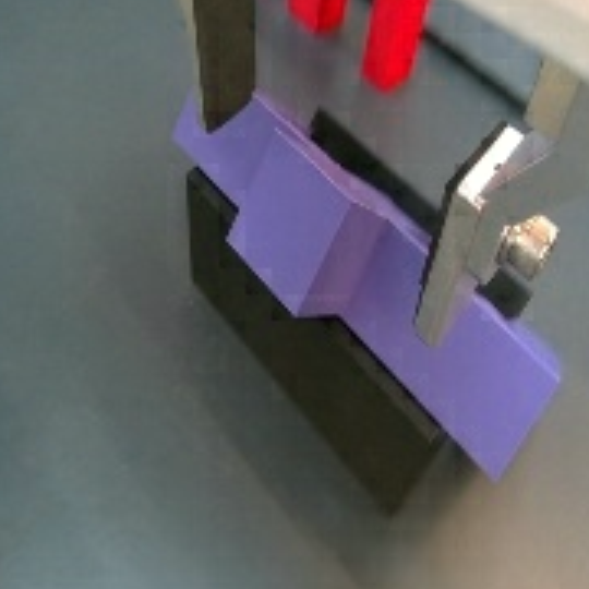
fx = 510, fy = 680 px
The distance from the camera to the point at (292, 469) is 0.20 meters.
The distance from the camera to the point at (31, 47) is 0.32 meters.
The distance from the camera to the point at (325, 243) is 0.14 meters.
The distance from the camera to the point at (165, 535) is 0.18 meters.
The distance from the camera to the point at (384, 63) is 0.33 meters.
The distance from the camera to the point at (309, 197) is 0.15 meters.
